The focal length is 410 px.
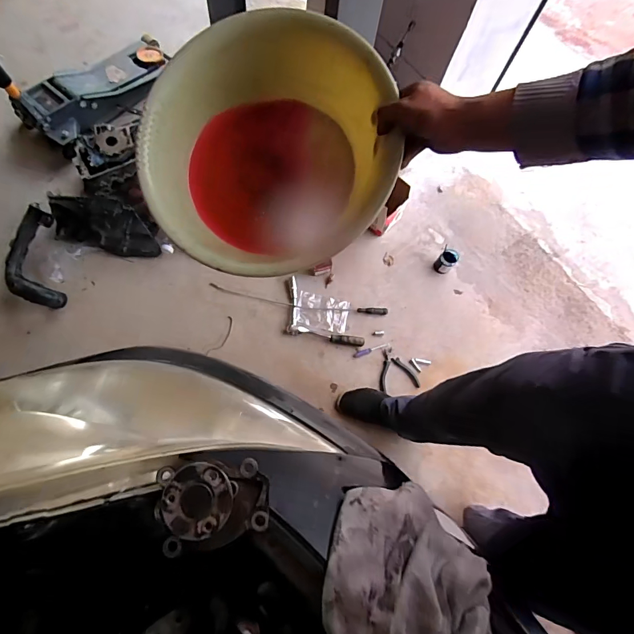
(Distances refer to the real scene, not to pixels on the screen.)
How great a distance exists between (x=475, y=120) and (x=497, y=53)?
98.8 cm

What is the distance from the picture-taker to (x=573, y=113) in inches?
16.52

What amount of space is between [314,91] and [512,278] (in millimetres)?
1102

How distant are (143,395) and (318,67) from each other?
1.733 feet

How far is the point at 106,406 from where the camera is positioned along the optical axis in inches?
18.72

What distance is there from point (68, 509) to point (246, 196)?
1.605ft

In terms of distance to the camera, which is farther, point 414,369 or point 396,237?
point 396,237

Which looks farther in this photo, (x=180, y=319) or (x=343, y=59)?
(x=180, y=319)

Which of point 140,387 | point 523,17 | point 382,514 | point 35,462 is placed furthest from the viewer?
point 523,17

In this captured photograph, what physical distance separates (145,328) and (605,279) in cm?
159.9

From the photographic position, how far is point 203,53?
0.568m

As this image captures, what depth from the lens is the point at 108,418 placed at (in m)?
0.464

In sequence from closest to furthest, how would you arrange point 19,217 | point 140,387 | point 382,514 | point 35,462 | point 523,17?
point 35,462
point 382,514
point 140,387
point 523,17
point 19,217

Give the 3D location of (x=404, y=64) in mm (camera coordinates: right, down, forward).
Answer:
(272, -793, 1284)

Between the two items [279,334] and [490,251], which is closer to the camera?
[279,334]

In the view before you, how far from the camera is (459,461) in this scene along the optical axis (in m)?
1.225

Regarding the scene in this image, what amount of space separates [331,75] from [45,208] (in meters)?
1.227

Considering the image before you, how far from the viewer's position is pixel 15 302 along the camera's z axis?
1241mm

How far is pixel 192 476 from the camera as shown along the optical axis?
13.51 inches

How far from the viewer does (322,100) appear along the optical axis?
648 millimetres

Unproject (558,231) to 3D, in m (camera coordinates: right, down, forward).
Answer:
(0.906, -0.325, 1.607)

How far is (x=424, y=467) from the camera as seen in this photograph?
47.95 inches

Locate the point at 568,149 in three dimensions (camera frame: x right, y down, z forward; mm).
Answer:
(265, -178, 450)
